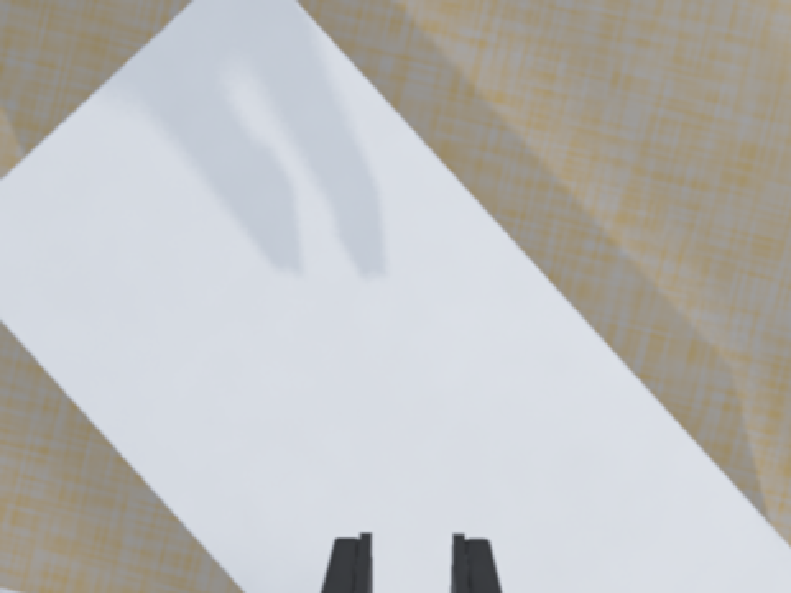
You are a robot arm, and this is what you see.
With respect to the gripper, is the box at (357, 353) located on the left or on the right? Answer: Left
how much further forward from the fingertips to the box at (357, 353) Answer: About 6.8 cm
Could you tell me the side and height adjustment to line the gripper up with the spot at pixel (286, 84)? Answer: Left 3.1 cm, then up 6.4 cm
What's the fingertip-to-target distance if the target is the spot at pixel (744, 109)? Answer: About 20.5 cm
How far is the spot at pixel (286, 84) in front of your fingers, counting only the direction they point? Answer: About 9.7 cm
